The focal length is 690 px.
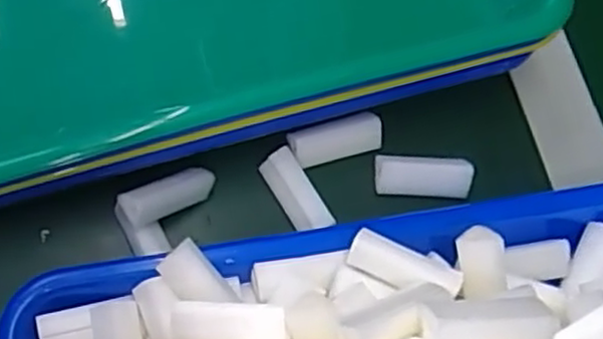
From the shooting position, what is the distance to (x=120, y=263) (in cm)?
29.9

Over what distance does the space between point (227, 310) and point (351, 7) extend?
296 mm

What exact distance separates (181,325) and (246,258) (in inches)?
1.95

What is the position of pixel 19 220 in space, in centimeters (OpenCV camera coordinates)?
(-13.7, 2.5, 31.9)

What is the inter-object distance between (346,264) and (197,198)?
0.081m

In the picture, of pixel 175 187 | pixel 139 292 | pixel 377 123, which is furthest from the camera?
pixel 377 123

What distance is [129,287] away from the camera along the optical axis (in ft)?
0.976

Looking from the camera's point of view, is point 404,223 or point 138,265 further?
point 404,223

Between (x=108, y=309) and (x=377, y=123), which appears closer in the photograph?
(x=108, y=309)

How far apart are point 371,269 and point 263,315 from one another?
5.6 centimetres

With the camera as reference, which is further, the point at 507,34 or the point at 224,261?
the point at 507,34

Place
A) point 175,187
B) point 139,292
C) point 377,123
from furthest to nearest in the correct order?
point 377,123 > point 175,187 > point 139,292

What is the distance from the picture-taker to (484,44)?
0.342m

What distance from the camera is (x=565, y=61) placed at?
44.6 cm

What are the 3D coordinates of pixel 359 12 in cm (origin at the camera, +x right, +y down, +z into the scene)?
(3.9, -11.1, 50.7)

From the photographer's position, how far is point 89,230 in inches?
13.09

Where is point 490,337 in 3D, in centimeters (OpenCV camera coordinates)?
(6.7, 6.2, 26.7)

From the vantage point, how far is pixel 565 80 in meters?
0.432

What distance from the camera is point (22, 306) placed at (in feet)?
0.929

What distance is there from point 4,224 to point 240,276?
0.386 ft

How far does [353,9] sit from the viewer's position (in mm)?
505

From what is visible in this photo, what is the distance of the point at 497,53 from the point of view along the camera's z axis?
0.347 m

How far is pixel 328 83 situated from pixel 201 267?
10.0cm
